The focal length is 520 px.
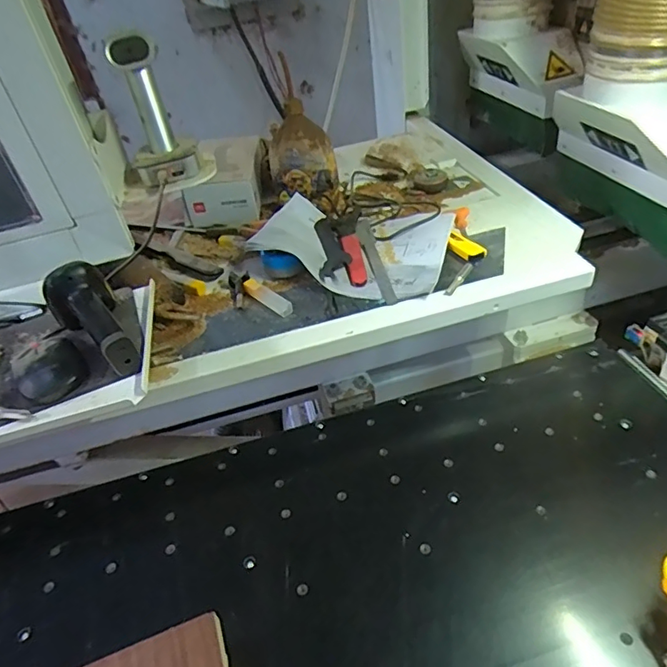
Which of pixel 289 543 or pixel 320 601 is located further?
pixel 289 543

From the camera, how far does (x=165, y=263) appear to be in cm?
87.5

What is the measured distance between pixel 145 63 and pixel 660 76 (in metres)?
0.73

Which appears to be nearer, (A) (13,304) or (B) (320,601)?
(B) (320,601)

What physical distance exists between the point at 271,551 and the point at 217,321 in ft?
1.05

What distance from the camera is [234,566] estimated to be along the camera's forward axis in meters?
0.60

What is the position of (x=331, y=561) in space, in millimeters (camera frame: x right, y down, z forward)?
(-2, 258, 590)

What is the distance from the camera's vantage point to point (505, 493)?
0.62 meters

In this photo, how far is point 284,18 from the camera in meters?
2.10

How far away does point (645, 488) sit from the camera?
608 millimetres

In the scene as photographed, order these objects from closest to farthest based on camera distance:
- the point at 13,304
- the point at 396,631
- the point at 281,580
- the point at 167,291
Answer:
the point at 396,631 < the point at 281,580 < the point at 13,304 < the point at 167,291

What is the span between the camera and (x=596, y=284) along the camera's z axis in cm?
114.6

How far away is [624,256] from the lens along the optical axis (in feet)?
3.65

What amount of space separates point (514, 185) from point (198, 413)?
29.66 inches

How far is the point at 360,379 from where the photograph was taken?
109.5 centimetres

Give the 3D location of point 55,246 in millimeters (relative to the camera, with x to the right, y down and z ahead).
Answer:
(-352, -110, 661)

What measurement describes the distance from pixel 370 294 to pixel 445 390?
0.18 meters

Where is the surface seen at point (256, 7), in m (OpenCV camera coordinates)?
(-0.298, -1.253, 2.008)

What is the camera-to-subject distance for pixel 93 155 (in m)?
0.57

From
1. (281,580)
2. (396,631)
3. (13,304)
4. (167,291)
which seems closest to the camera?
(396,631)

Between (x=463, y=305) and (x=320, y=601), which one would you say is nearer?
(x=320, y=601)

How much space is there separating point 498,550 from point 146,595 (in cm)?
39.3

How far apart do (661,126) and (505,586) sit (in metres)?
0.69
